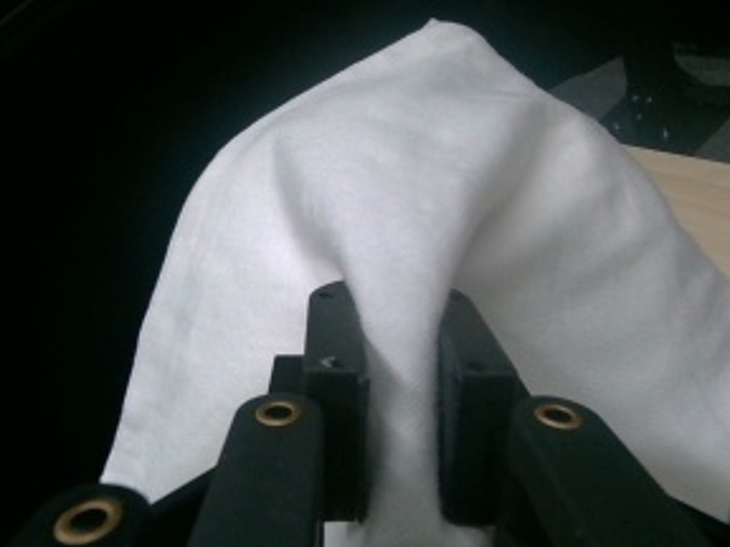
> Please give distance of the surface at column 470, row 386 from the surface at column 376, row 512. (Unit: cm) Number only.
2.5
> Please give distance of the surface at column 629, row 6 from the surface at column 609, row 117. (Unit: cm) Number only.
34.5
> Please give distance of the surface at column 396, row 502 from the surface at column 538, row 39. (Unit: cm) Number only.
156.8
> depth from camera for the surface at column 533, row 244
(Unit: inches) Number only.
4.9
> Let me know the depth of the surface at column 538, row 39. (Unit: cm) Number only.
144.8
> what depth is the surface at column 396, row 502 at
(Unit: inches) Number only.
3.2
